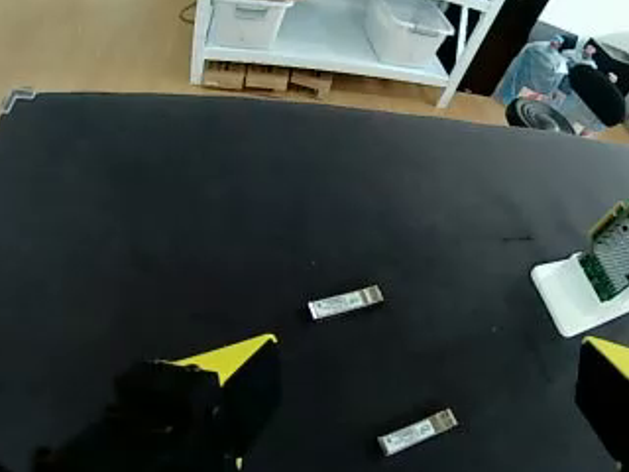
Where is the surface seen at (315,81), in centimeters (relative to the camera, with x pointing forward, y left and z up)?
(164.2, 1.5, 63.4)

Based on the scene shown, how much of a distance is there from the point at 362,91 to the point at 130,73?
1.026 meters

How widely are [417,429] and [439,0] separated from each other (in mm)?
2007

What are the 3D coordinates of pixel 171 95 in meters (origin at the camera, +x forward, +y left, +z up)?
(0.399, 0.156, 0.138)

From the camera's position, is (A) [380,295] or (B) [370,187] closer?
(A) [380,295]

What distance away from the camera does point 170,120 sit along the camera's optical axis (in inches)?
14.99

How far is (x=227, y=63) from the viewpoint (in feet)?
5.215

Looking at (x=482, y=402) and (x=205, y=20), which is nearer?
(x=482, y=402)

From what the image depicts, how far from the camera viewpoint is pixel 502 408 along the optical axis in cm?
27.9

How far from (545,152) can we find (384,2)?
1355 mm

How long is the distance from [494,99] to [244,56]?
1383 mm

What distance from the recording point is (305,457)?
241 millimetres

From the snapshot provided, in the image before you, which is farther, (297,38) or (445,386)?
(297,38)

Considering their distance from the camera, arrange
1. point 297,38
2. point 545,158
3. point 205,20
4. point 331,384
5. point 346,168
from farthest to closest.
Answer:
point 297,38, point 205,20, point 545,158, point 346,168, point 331,384

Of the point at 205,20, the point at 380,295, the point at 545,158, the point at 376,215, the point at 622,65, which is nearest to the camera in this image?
the point at 380,295

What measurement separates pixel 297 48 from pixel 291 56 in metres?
0.070

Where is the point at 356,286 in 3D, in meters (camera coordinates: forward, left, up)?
(0.323, -0.032, -0.039)

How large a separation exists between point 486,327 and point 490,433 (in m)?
0.094

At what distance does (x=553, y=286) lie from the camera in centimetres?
35.4

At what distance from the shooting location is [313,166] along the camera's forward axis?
0.388 metres

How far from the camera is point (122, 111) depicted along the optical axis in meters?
0.374

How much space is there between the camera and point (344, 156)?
405 mm

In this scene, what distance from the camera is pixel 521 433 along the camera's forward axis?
10.51 inches
